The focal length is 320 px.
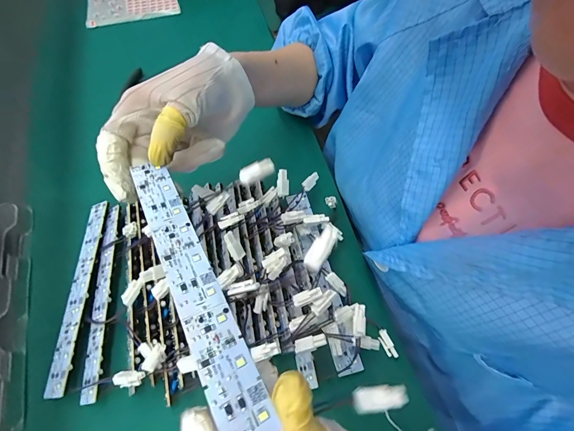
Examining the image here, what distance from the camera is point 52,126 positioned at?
0.48m

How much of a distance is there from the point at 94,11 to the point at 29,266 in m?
0.47

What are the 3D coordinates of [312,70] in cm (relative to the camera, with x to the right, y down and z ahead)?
(3.0, -16.7, 36.8)

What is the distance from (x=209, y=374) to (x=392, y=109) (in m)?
0.26

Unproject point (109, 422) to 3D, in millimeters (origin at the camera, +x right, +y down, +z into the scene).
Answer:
(-154, 179, 278)

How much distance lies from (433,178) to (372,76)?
14.0 cm

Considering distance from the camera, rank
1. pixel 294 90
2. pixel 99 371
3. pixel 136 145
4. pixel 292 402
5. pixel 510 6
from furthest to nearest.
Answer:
pixel 294 90 → pixel 99 371 → pixel 136 145 → pixel 510 6 → pixel 292 402

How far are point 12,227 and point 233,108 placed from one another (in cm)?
28.4

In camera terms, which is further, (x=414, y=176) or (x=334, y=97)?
(x=334, y=97)

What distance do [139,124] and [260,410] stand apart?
20.8cm

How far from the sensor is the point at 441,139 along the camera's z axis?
0.22 metres

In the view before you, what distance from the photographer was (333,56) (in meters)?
0.36

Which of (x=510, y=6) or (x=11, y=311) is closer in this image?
(x=510, y=6)

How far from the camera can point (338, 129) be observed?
0.38 m

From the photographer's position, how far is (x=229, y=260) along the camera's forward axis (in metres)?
0.33

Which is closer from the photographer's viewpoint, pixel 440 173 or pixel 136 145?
pixel 440 173

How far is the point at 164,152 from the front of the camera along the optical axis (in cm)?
22.8

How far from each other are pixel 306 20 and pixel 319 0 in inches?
6.46

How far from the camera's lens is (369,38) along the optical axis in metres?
0.32

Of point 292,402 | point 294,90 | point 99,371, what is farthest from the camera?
point 294,90

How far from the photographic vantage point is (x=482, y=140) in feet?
0.69

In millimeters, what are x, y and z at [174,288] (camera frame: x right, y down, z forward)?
(-60, 39, 170)

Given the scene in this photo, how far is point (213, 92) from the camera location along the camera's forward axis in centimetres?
24.4
